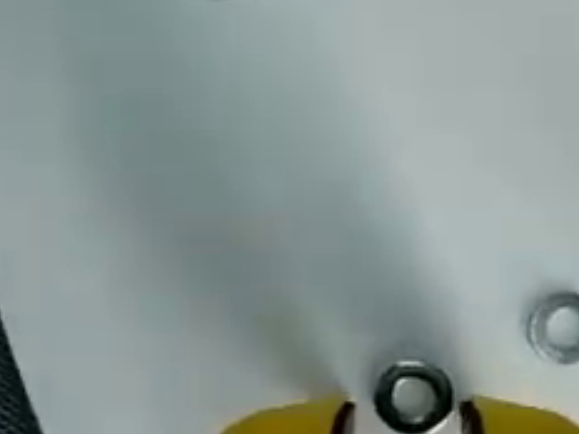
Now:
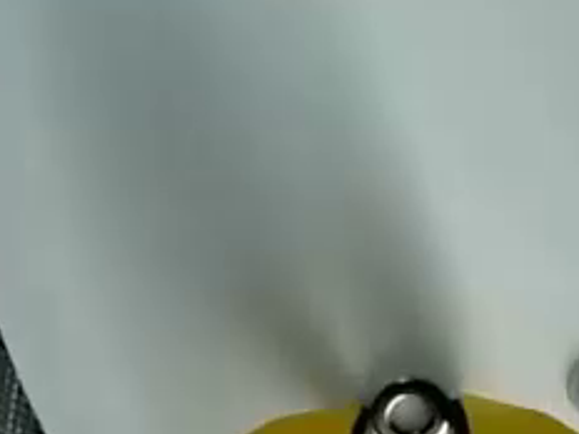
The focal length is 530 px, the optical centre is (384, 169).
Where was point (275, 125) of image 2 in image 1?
[238, 126]
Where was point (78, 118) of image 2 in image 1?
[79, 142]
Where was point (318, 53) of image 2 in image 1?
[270, 66]
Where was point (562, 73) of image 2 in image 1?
[481, 53]
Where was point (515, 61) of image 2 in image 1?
[437, 49]
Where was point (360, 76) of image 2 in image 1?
[305, 78]
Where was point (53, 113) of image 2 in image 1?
[59, 140]
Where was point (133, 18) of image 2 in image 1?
[123, 59]
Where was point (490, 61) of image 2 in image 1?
[415, 52]
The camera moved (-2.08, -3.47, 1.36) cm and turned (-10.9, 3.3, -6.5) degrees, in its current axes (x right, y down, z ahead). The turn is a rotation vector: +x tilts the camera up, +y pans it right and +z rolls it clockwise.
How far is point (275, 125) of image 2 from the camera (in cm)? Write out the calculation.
Same point in image 1: (238, 126)
Lens distortion: small
With the camera's turn undone = (238, 126) rotated by (10.9, -3.3, 6.5) degrees = (210, 1)
Shift in y = 1 - 125 = -124 px
Pixels from centre = 1 - 169 = -168 px
Depth = (focal length × move down - pixels from centre × move ahead) / shift = (530 × (-3.47) - (-168) × 1.36) / (-124) = (-1839.1 - (-228.48)) / (-124) = -1610.62 / (-124) = 13.0 cm
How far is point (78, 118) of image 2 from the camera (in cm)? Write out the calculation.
Same point in image 1: (79, 142)
Lens distortion: too large to triangulate
Estimated depth ≈ 12.7 cm
